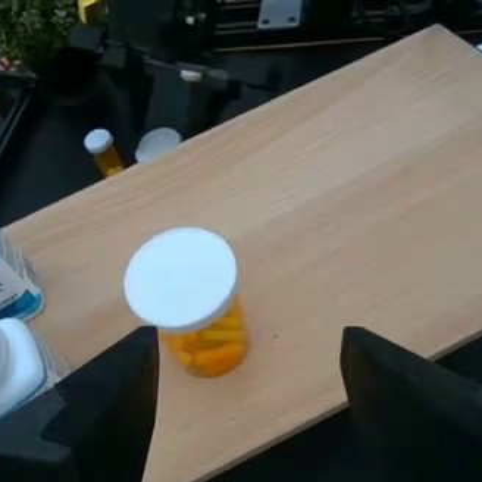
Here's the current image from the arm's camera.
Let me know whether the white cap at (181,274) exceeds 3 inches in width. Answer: no
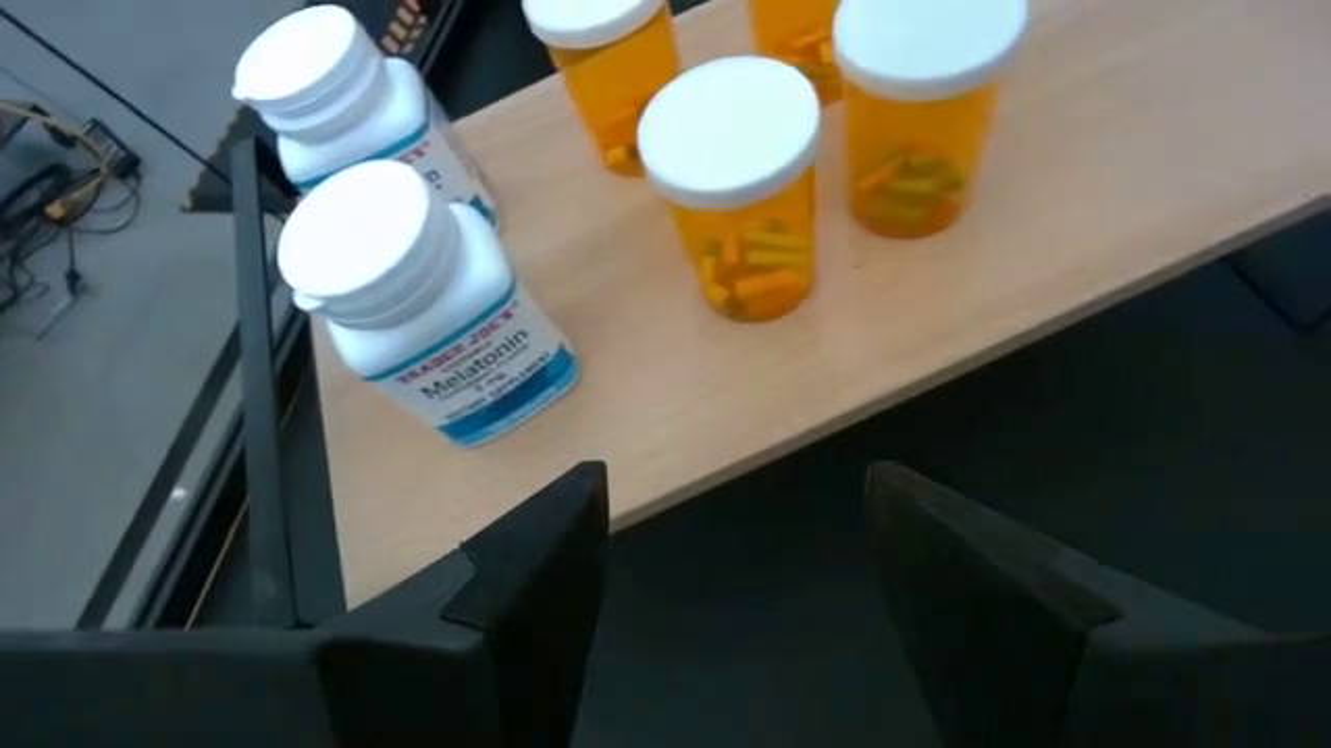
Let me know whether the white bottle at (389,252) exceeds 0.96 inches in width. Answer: yes
